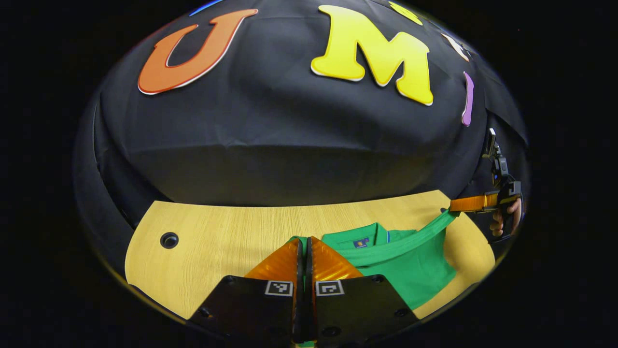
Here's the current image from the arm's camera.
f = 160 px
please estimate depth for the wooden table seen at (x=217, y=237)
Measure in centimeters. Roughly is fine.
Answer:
25 cm
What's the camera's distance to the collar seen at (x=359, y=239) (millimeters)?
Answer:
287 mm
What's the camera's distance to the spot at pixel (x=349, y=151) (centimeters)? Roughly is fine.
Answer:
31 cm
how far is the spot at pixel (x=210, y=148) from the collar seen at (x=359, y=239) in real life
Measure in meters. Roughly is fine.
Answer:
0.36 m
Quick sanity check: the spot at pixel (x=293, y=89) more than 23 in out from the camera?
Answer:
no
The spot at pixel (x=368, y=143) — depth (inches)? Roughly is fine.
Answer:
12 in
